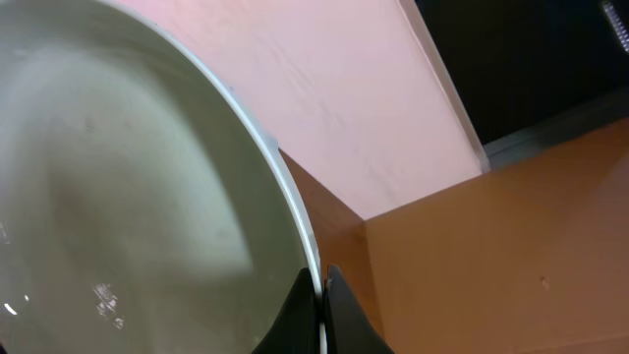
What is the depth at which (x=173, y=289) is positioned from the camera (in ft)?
0.448

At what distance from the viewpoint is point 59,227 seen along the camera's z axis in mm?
144

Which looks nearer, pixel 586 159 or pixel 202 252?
pixel 202 252

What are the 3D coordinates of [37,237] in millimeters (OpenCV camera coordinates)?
(-126, 28, 145)

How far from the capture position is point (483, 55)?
652 mm

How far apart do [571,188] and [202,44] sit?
0.835 meters

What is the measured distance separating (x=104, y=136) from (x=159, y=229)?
0.044m

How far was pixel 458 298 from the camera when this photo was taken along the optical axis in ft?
2.388

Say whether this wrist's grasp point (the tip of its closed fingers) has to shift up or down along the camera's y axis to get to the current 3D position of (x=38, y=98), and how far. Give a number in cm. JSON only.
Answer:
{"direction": "up", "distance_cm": 6.6}

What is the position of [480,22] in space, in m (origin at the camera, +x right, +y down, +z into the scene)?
(0.322, -0.293, 0.603)

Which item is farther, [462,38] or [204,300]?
[462,38]

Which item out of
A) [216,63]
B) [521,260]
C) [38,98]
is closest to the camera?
[38,98]

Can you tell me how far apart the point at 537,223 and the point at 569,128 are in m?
0.261

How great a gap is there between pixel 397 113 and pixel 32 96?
2.165 ft

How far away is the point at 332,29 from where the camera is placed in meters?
0.544

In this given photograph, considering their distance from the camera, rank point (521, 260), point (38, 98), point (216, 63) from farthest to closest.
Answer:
point (521, 260) → point (216, 63) → point (38, 98)

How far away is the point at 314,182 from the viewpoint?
0.843 m

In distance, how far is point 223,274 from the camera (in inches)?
5.05

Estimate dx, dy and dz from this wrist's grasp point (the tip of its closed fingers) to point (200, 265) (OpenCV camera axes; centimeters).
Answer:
(-4.6, 0.2, 3.6)

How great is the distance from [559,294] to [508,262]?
0.106 m

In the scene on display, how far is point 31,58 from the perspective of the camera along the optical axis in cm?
12.1

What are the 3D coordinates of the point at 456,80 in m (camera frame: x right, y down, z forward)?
(0.314, -0.207, 0.688)

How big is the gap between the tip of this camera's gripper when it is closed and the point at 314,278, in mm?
15

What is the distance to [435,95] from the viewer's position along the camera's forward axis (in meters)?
0.681

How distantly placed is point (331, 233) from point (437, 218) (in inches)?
11.98

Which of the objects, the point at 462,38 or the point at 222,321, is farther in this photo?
the point at 462,38

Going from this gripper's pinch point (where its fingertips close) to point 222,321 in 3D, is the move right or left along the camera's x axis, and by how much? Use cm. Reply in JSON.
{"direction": "left", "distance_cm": 3.6}
